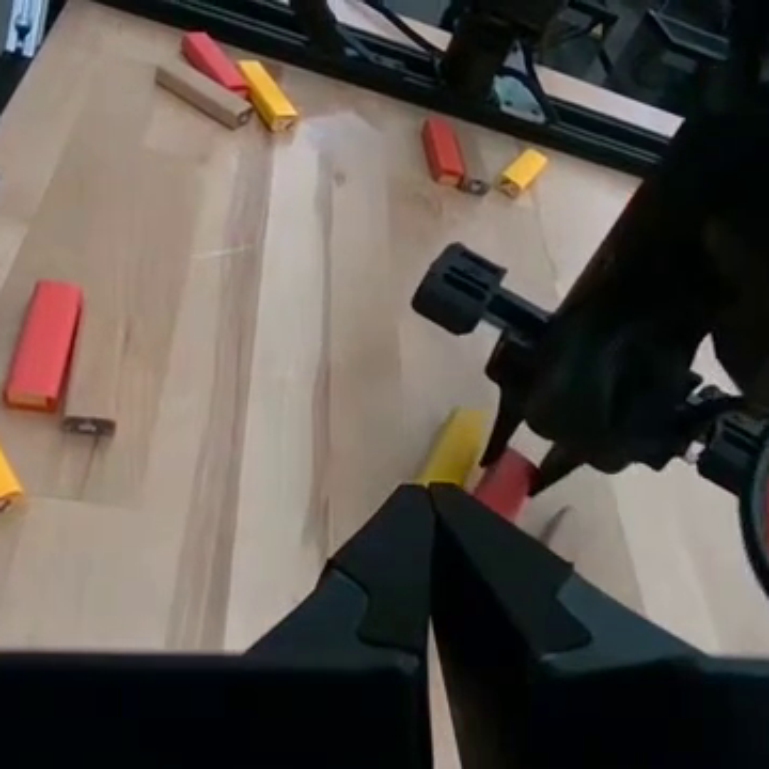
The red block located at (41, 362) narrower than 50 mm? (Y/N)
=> Y
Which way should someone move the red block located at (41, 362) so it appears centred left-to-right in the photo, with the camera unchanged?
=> right
